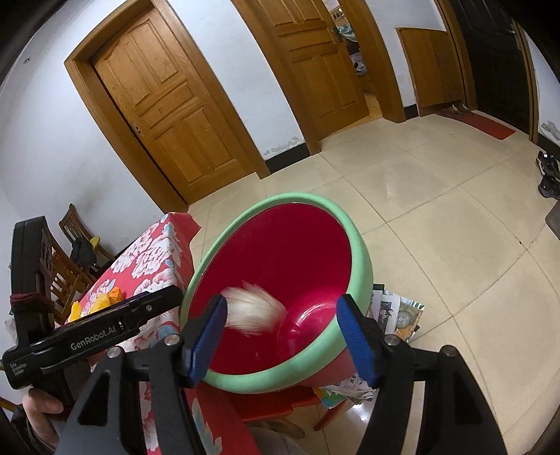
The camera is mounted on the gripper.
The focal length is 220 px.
1. need distance the surface at <347, 78> to the surface at <281, 152>
Use meters. Format: JSON
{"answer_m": 1.06}
2. The surface at <159, 359> is it farther from camera than the surface at <137, 126>? Format: JSON
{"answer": false}
3. Need to know the nearer one: the surface at <281, 152> or the surface at <426, 346>. Format: JSON
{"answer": "surface at <426, 346>"}
